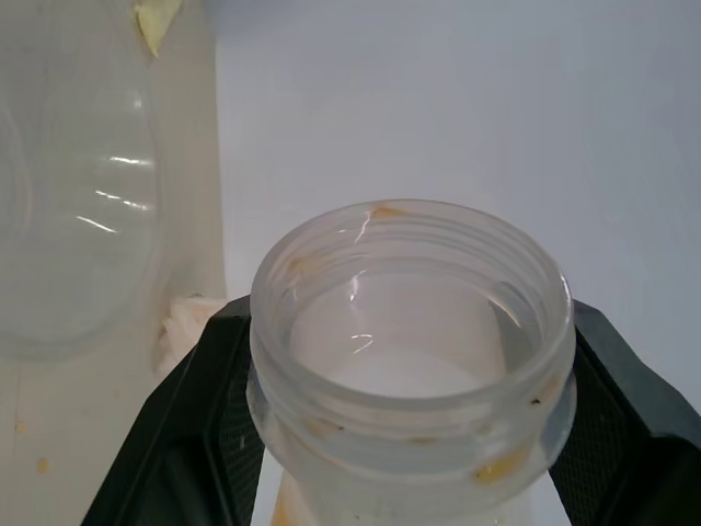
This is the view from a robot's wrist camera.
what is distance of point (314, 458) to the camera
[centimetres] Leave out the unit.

6.6

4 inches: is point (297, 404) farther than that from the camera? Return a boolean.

false

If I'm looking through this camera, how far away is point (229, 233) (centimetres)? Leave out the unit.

56.0

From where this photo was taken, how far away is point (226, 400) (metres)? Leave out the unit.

0.063

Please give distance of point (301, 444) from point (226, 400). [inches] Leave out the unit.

0.5

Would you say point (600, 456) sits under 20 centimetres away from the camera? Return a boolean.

true

